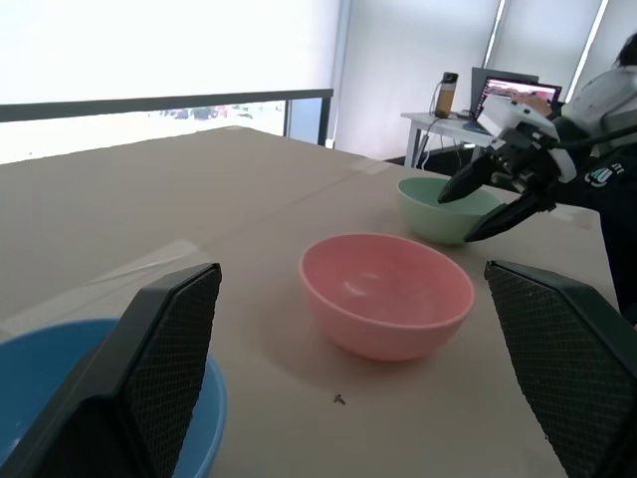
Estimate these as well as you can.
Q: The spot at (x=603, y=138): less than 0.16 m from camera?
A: No.
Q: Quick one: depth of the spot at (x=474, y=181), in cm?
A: About 43.3 cm.
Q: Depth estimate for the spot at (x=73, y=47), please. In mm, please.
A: About 843 mm.
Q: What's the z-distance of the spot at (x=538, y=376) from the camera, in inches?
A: About 3.1 in.
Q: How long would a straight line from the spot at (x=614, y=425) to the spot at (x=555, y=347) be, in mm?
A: About 16 mm.
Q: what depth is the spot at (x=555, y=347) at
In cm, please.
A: About 7.3 cm.
